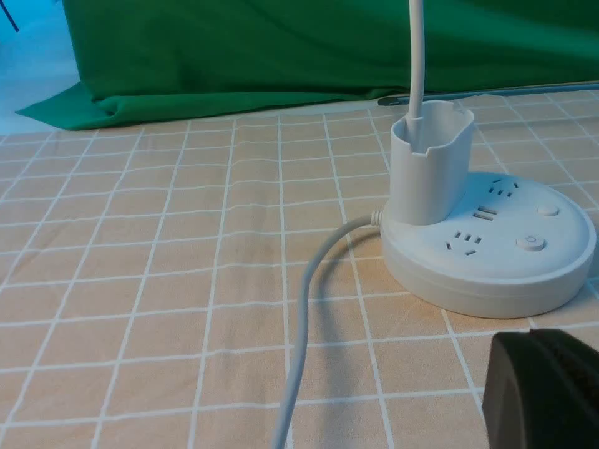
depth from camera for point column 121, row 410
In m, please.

0.298

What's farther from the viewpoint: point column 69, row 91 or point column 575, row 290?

point column 69, row 91

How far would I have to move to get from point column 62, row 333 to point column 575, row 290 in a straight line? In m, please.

0.312

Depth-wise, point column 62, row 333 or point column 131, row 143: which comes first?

point column 62, row 333

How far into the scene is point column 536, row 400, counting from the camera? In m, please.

0.092

